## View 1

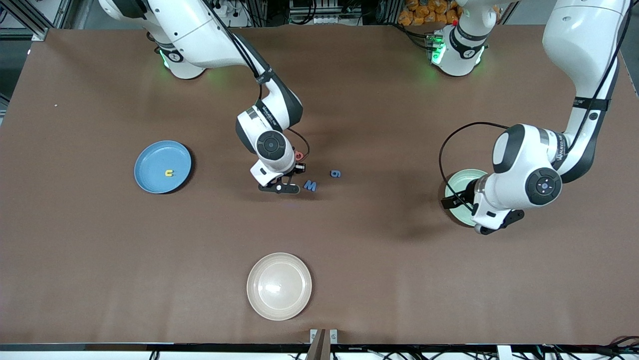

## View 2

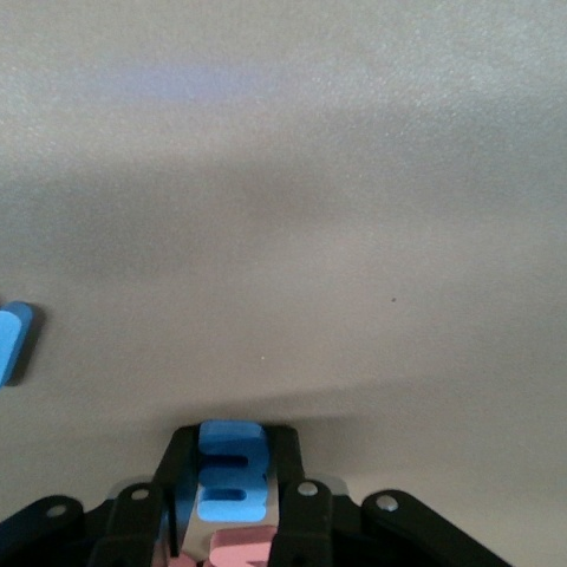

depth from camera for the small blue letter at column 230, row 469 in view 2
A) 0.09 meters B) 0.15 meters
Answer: B) 0.15 meters
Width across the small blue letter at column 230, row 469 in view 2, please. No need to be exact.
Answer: 0.02 meters
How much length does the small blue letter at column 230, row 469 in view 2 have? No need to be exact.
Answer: 0.04 meters
